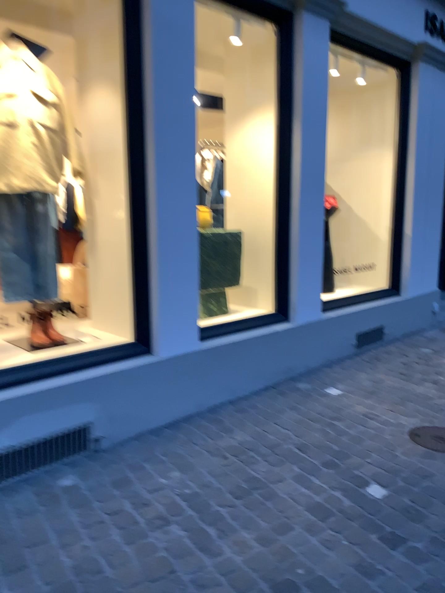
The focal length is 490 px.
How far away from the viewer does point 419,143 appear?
468 cm

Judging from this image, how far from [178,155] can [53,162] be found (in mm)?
719

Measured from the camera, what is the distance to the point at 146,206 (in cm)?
277

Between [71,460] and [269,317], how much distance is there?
1.76 meters

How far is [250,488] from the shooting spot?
225cm

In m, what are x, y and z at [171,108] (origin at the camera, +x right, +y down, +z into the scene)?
(-0.27, -0.99, 2.70)

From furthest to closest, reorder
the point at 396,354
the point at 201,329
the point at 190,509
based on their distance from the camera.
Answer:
the point at 396,354 > the point at 201,329 > the point at 190,509

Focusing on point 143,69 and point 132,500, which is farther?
point 143,69

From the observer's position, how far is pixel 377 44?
4.06 meters

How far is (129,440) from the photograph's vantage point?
106 inches

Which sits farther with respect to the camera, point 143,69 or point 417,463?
point 143,69

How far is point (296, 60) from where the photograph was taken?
135 inches

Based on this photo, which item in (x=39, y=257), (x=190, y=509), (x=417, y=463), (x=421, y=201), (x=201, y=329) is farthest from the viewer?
(x=421, y=201)

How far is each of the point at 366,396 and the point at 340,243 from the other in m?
1.59

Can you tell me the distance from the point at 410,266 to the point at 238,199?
194cm

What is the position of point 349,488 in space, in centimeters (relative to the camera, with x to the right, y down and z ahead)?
(59, 91, 224)

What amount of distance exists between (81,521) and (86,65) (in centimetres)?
258

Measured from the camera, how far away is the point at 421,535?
1.93 m

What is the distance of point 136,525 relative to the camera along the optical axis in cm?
198

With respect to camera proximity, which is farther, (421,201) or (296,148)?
(421,201)

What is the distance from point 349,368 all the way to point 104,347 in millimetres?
1983

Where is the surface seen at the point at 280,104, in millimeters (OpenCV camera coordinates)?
(429, -1354, 3586)

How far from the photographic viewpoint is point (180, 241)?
2814 millimetres
